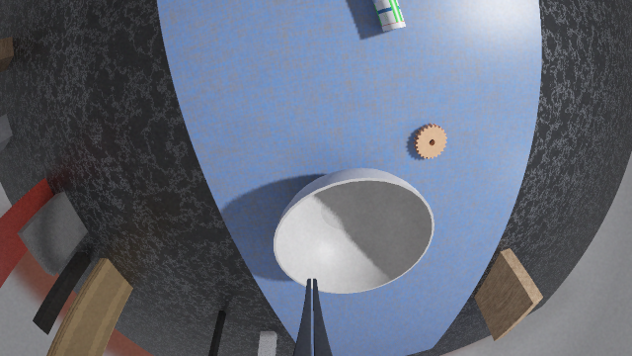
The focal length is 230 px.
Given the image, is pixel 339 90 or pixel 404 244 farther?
pixel 404 244

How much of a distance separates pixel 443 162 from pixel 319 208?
7.68 inches

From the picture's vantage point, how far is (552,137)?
934 mm

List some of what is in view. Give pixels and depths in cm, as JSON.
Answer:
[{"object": "battery", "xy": [389, 14], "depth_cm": 18.8}, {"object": "gear", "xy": [425, 138], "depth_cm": 27.5}, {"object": "bowl", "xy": [353, 230], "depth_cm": 35.3}]

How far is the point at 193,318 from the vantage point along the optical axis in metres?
1.827

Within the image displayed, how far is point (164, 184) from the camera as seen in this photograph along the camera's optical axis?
40.85 inches

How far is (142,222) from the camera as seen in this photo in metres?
1.170

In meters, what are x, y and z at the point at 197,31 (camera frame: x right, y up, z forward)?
(-0.138, 0.171, 0.208)

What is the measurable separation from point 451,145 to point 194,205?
46.65 inches

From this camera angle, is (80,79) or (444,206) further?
(80,79)

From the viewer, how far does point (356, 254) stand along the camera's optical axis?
1.146ft

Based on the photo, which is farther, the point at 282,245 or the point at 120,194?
the point at 120,194

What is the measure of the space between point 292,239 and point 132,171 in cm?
119.1

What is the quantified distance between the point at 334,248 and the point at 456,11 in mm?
382

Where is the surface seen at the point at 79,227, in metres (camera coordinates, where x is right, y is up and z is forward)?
(-1.928, -0.407, 1.149)

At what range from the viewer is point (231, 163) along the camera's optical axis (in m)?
0.296

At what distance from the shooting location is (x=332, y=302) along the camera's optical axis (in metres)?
0.472

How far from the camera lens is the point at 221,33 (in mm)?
213
